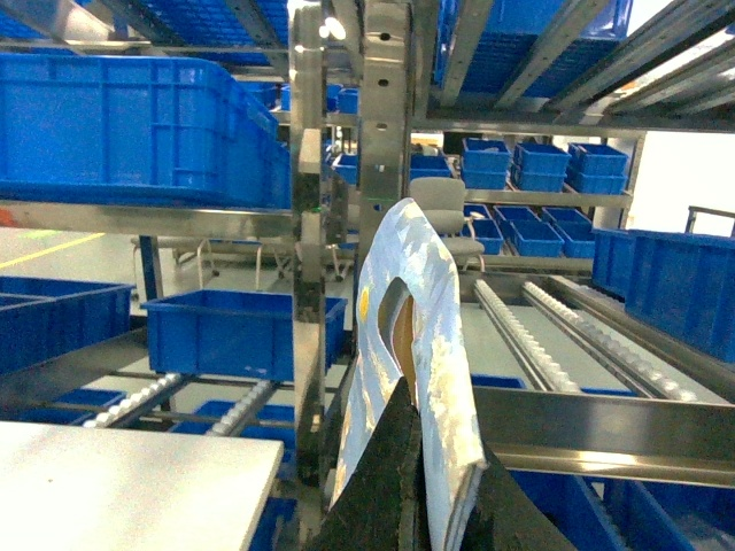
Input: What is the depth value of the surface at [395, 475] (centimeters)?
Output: 6.8cm.
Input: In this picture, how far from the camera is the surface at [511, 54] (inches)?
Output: 33.9in.
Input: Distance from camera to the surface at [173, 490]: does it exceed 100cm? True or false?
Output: False.
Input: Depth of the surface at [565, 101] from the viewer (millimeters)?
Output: 1127mm.
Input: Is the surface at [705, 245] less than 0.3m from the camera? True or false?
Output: False.
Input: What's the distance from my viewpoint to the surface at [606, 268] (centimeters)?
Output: 121.1cm.
